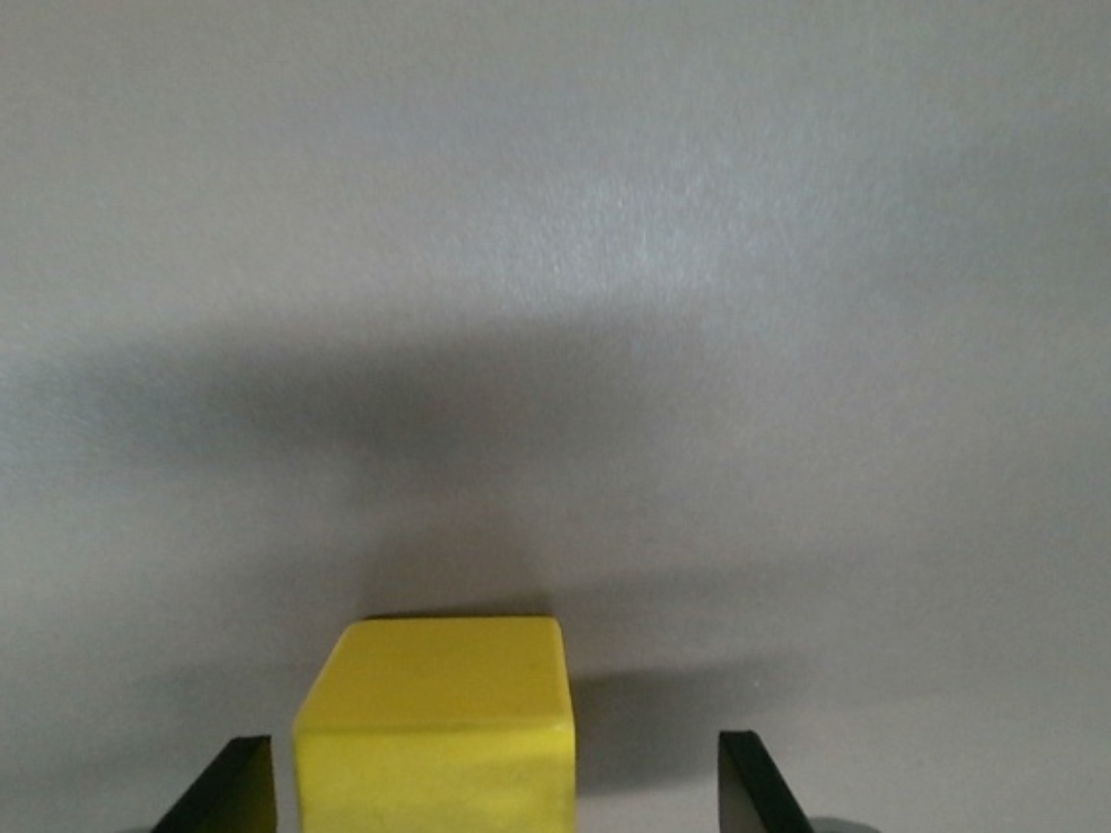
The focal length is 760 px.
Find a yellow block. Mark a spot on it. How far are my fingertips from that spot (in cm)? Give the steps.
Where the fingertips would meet: at (496, 747), depth ~ 16.4 cm
Yellow block: at (435, 747), depth ~ 13.1 cm
Forward = object depth - fingertip depth = 13.1 - 16.4 = -3.3 cm
Right of the fingertips ~ -0.9 cm
Down from the fingertips ~ -1.2 cm
Distance = sqrt(forward**2 + right**2 + down**2) = sqrt((-3.3)**2 + (-0.9)**2 + (-1.2)**2) = 3.6 cm
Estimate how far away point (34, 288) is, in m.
0.16
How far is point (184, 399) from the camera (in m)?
0.16
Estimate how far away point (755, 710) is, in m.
0.18
